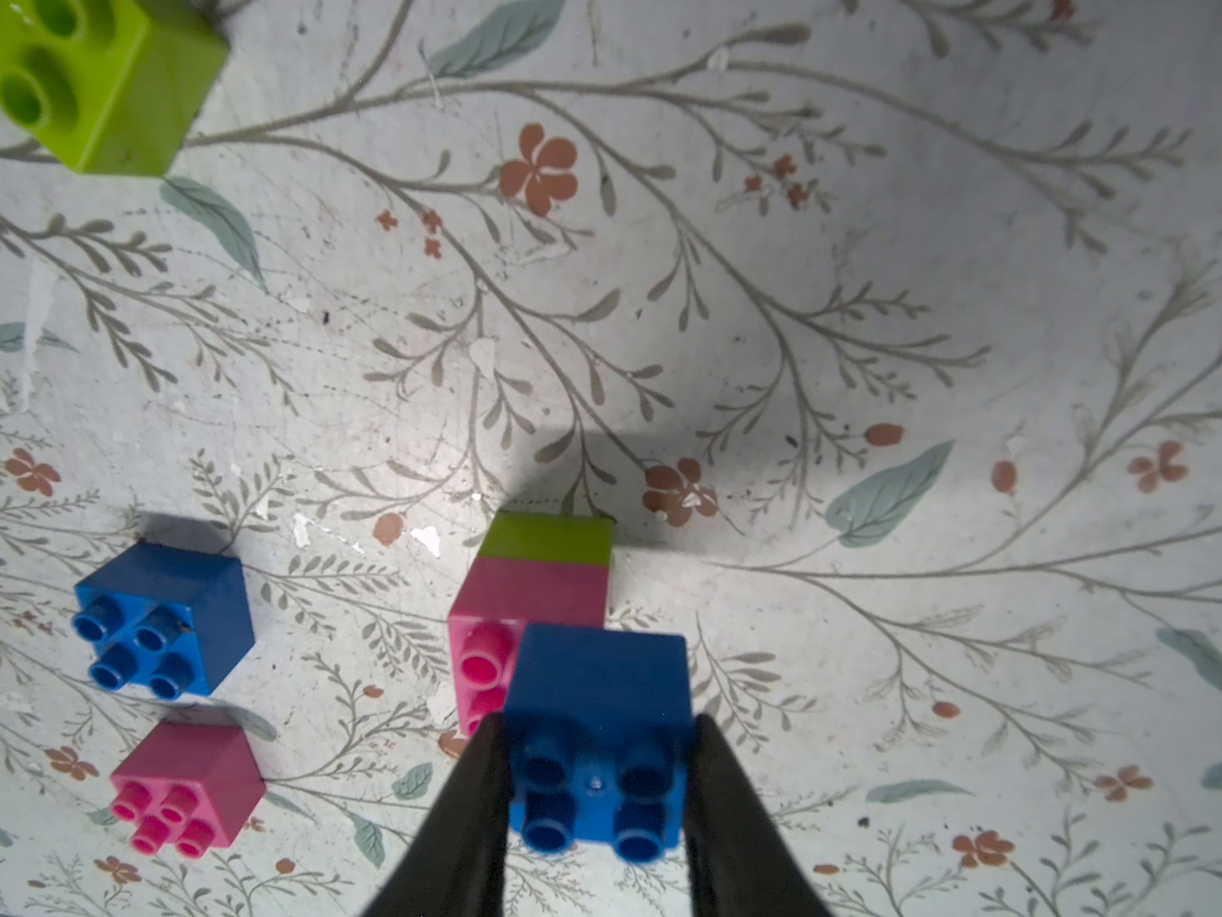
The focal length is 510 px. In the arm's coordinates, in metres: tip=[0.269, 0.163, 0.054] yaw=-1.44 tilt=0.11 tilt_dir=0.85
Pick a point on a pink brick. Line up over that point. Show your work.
Pink brick: pixel (521, 613)
Spot straight below the gripper: (608, 741)
Error right in the image: about -0.020 m
Error up in the image: about 0.012 m
Image right, in the arm's axes = (cos(yaw), sin(yaw)) = (cos(-1.44), sin(-1.44)) = (0.130, -0.991)
Image up, in the arm's axes = (-sin(yaw), cos(yaw)) = (0.991, 0.130)
Move = error right * image right + error up * image up = -0.020 * (0.130, -0.991) + 0.012 * (0.991, 0.130) = (0.009, 0.021) m
New position = tip + move = (0.269, 0.163) + (0.009, 0.021) = (0.278, 0.184) m
Distance to move = sqrt(0.009^2 + 0.021^2) = 0.023 m
Lined up before moving (within 0.02 m)? 0.023 >= 0.02, so no
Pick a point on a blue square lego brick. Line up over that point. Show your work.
Blue square lego brick: pixel (601, 716)
Spot straight below the gripper: (608, 741)
Error right in the image: about -0.001 m
Error up in the image: about 0.014 m
Image right, in the arm's axes = (cos(yaw), sin(yaw)) = (cos(-1.44), sin(-1.44)) = (0.130, -0.991)
Image up, in the arm's axes = (-sin(yaw), cos(yaw)) = (0.991, 0.130)
Move = error right * image right + error up * image up = -0.001 * (0.130, -0.991) + 0.014 * (0.991, 0.130) = (0.014, 0.003) m
New position = tip + move = (0.269, 0.163) + (0.014, 0.003) = (0.283, 0.166) m
Distance to move = sqrt(0.014^2 + 0.003^2) = 0.014 m
Lined up before moving (within 0.02 m)? 0.014 < 0.02, so yes
